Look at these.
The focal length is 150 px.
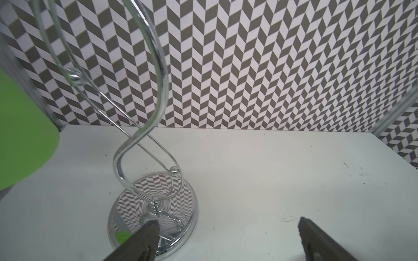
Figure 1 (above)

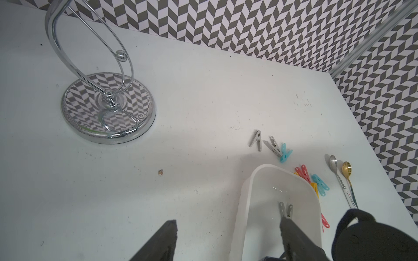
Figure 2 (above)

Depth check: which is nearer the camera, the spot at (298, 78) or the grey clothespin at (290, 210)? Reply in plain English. Comparing the spot at (298, 78) and the grey clothespin at (290, 210), the smaller distance from the camera belongs to the grey clothespin at (290, 210).
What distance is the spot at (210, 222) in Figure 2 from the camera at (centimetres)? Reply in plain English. The camera is separated from the spot at (210, 222) in Figure 2 by 28.0 cm.
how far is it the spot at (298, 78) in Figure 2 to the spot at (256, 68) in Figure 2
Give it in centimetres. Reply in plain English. The 3D distance between the spot at (298, 78) in Figure 2 and the spot at (256, 68) in Figure 2 comes to 20.9 cm.
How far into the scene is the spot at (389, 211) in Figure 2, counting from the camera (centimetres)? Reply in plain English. The distance between the lens and the spot at (389, 211) in Figure 2 is 47.8 cm.
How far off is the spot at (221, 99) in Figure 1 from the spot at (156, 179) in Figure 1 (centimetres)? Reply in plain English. In the real scene, the spot at (156, 179) in Figure 1 and the spot at (221, 99) in Figure 1 are separated by 27.2 cm, point to point.
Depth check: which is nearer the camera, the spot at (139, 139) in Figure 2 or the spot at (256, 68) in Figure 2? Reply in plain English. Of the spot at (139, 139) in Figure 2 and the spot at (256, 68) in Figure 2, nearest the camera position is the spot at (139, 139) in Figure 2.
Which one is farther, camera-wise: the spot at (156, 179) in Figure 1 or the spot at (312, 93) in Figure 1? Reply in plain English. Of the two, the spot at (156, 179) in Figure 1 and the spot at (312, 93) in Figure 1, the farther is the spot at (312, 93) in Figure 1.
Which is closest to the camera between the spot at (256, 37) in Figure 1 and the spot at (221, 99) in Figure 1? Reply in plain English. Out of the spot at (256, 37) in Figure 1 and the spot at (221, 99) in Figure 1, closest to the camera is the spot at (256, 37) in Figure 1.
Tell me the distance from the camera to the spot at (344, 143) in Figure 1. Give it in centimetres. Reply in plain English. The depth of the spot at (344, 143) in Figure 1 is 57.1 cm.
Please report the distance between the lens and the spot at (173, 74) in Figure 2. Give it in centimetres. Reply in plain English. From where the picture was taken, the spot at (173, 74) in Figure 2 is about 39.8 cm away.
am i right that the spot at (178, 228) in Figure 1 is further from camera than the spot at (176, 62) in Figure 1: no
